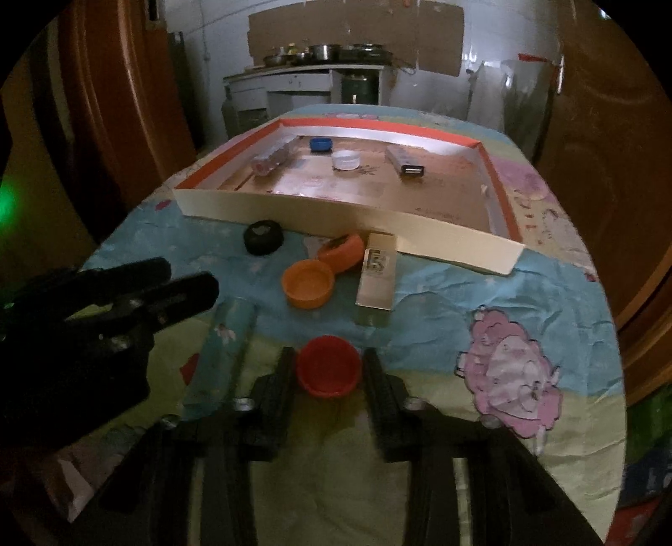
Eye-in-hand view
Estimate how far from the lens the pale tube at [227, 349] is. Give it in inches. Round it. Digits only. 5
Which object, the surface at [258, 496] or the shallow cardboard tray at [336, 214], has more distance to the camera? shallow cardboard tray at [336, 214]
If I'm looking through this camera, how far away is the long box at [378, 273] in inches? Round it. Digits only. 6
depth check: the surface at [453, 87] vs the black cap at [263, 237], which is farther surface at [453, 87]
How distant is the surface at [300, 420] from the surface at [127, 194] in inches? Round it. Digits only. 14
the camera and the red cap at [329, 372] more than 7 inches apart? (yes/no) No
